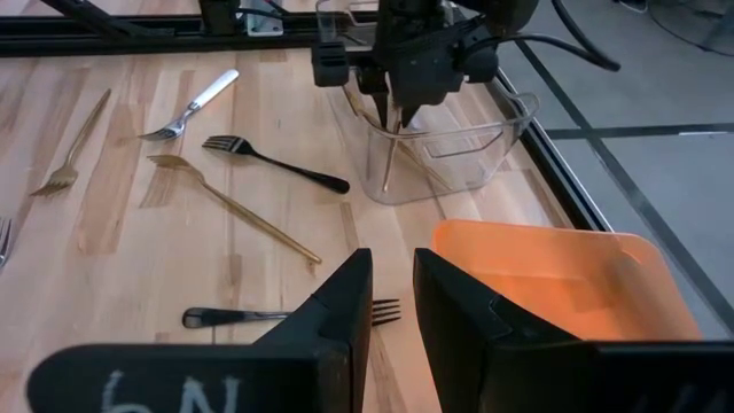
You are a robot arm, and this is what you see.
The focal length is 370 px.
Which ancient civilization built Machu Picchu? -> The Inca
Tell me if point column 102, row 82 is nearer to the camera than 90 centimeters. -> Yes
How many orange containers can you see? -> Just one
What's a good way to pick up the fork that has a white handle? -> Grip it around the middle of its handle and lift it gently, keeping clear of the tines.
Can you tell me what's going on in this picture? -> Robot grippers are working over a wooden table scattered with cutlery, with a clear container and an orange one nearby.
distance from camera to the orange bin at column 551, row 275? -> Roughly 34.4 centimeters
Work out which of point column 673, row 303 and point column 243, row 170 is closer to the camera. -> Point column 673, row 303
